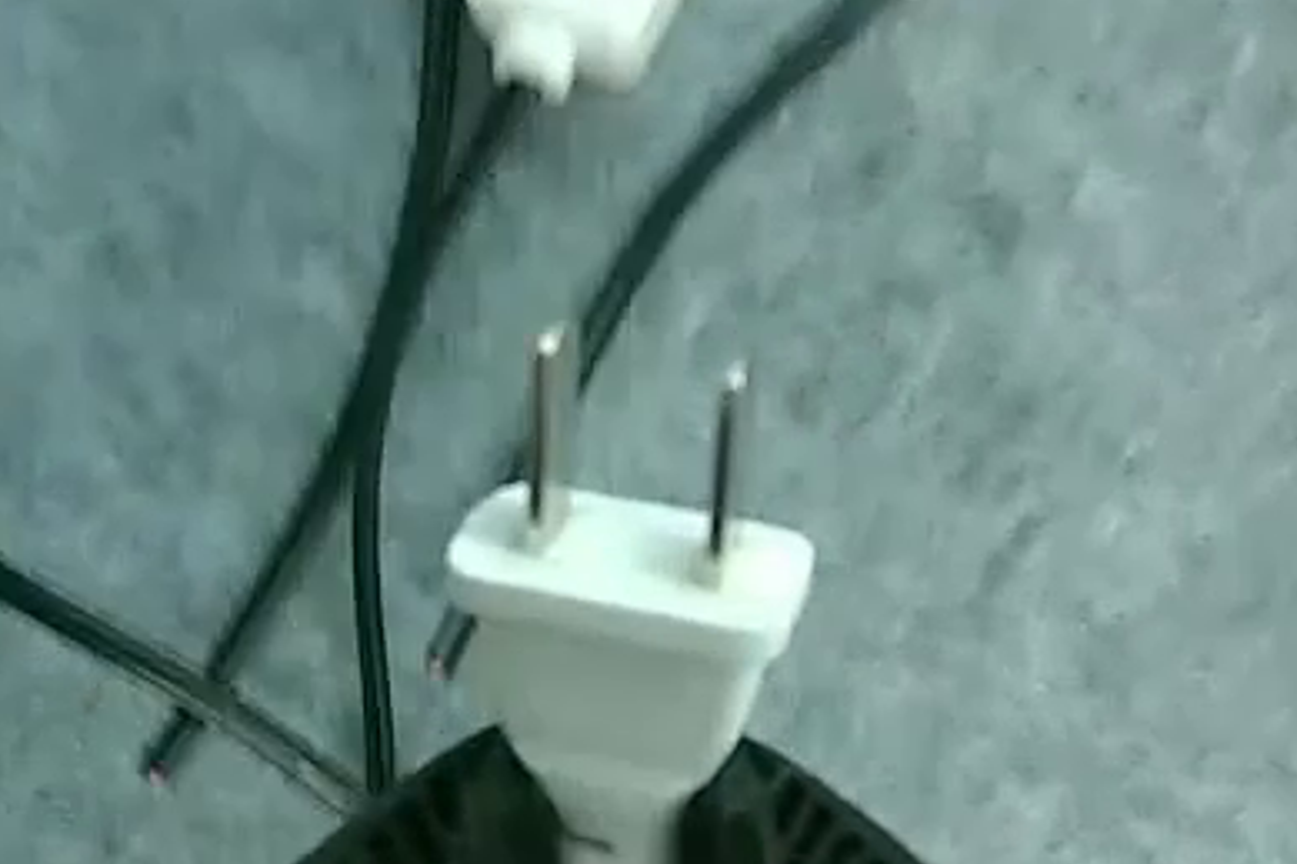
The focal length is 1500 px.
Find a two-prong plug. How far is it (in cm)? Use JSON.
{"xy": [635, 618], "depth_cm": 9.3}
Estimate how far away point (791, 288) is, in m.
0.231
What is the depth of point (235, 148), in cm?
22.6
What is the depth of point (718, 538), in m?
0.095
